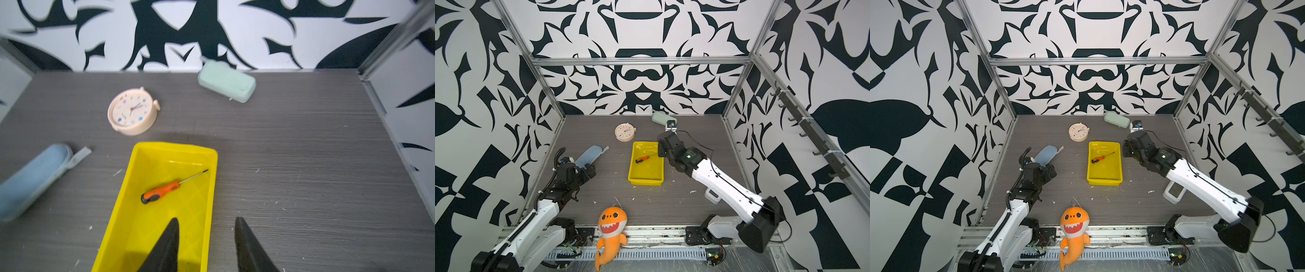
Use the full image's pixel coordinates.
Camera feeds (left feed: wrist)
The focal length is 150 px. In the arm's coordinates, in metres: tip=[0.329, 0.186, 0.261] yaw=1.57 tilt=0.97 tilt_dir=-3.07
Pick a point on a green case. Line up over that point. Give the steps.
Green case: at (227, 81)
Where the gripper would land: (223, 223)
Offset right in the picture ≈ 0.028 m
Offset up in the picture ≈ 0.332 m
Picture right, in the arm's axes = (cos(yaw), sin(yaw)) = (cos(1.57), sin(1.57)) = (0.001, 1.000)
Picture up, in the arm's axes = (-sin(yaw), cos(yaw)) = (-1.000, 0.001)
Move = offset right × picture right + offset up × picture up = 0.028 × (0.001, 1.000) + 0.332 × (-1.000, 0.001) = (-0.332, 0.028) m
Goal = tip + move = (0.329, 0.186) + (-0.332, 0.028) = (-0.003, 0.214) m
Length of the move = √((-0.332)² + 0.028²) = 0.333 m
Already lined up (within 0.02 m)? 0.333 ≥ 0.02, so no
